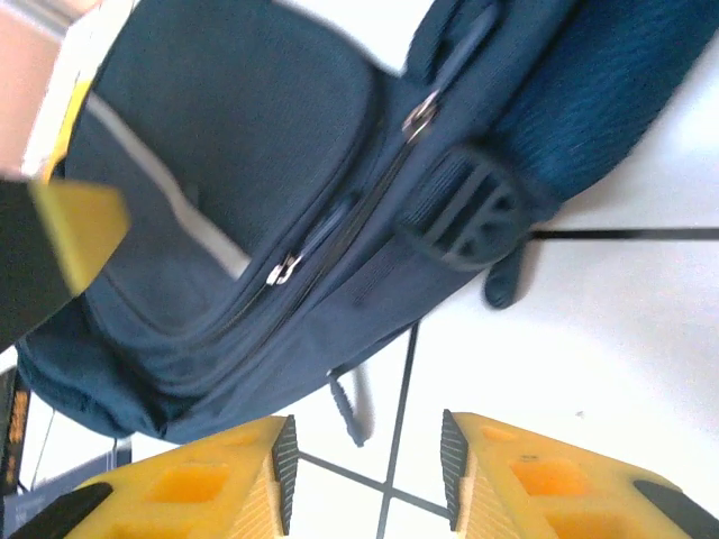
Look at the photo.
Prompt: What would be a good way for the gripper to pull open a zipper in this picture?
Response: Grip the pull tab and pull gently along the zipper.

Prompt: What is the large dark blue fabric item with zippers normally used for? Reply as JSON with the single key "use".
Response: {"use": "carrying belongings"}

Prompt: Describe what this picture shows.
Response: A dark blue zippered bag lies on a white tiled floor, with the yellow and black fingers of a gripper at the bottom of the view.

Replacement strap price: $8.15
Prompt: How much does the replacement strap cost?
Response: The replacement strap costs $8.15.

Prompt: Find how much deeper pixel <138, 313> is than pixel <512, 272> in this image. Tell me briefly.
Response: by 0.065 meters

